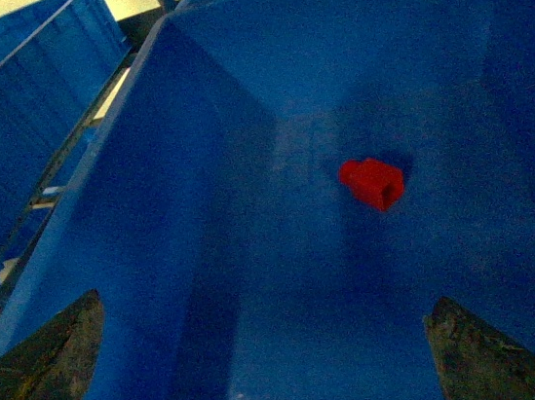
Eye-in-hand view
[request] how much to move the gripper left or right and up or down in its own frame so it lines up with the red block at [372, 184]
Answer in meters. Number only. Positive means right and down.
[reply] +0.122, +0.088
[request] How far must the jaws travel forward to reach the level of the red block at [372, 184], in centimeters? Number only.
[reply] 25.4
